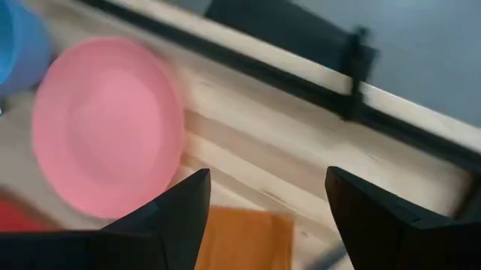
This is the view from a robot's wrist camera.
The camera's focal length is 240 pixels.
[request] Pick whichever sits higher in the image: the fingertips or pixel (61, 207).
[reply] the fingertips
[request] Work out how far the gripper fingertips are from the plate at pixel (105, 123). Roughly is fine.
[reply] about 0.32 m
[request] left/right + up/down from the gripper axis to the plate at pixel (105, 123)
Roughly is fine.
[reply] 0.21 m to the left, 0.05 m down
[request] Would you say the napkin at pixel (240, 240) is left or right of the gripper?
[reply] left
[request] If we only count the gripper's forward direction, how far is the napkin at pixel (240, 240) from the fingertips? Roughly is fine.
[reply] about 0.14 m
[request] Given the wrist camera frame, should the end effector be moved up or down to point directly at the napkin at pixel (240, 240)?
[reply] down
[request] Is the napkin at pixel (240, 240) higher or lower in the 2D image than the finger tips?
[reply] lower
